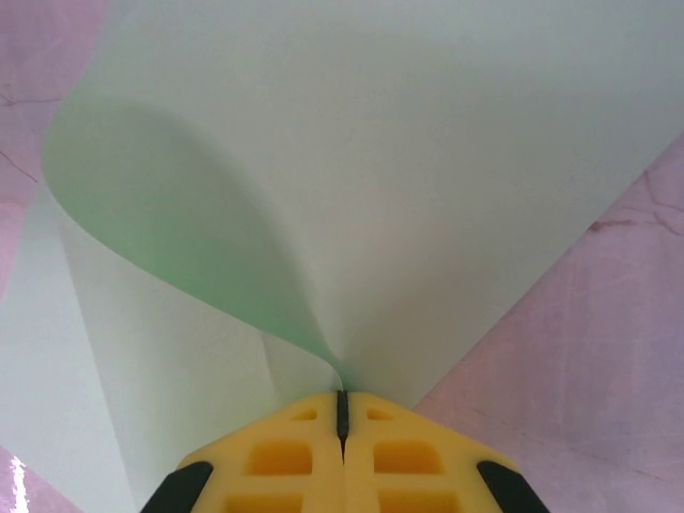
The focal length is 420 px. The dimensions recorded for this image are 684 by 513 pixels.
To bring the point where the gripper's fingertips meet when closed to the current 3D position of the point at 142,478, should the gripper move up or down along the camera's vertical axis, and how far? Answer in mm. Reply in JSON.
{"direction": "down", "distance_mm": 27}

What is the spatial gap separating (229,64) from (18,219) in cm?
6.9

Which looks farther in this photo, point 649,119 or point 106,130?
point 106,130

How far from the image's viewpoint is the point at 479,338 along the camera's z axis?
0.083 m

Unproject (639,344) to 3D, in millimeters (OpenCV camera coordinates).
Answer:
(55, 16, 76)

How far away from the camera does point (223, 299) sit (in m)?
0.095

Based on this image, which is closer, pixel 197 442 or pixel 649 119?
pixel 649 119

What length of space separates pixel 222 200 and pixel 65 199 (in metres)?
0.042

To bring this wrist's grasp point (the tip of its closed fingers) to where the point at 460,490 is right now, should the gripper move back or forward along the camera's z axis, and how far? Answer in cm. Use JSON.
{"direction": "back", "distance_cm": 3.7}

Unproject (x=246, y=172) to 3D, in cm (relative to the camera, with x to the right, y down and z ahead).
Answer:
(-1.9, -1.8, 8.6)

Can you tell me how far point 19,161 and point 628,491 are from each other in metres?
0.152

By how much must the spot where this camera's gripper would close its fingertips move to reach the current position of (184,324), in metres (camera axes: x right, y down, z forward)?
(-0.038, -0.019, 0.007)

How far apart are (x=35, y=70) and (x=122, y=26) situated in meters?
0.025

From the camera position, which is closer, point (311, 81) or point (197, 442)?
point (311, 81)

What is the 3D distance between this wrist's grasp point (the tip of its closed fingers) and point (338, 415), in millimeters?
16

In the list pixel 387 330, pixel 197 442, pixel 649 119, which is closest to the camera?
pixel 649 119

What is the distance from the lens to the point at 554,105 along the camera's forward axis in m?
0.069

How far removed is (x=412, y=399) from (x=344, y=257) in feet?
0.111

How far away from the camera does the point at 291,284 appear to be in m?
0.090

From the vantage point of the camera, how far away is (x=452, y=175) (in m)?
0.076

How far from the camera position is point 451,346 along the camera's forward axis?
0.277ft

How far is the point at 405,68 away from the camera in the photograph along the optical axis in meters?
0.074

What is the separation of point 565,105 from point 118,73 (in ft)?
0.286

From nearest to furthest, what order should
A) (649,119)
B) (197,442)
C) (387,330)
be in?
(649,119) → (387,330) → (197,442)

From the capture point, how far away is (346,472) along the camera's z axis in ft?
0.196

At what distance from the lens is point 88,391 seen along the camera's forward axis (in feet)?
0.371

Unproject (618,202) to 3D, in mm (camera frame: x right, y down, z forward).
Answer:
(48, -9, 71)
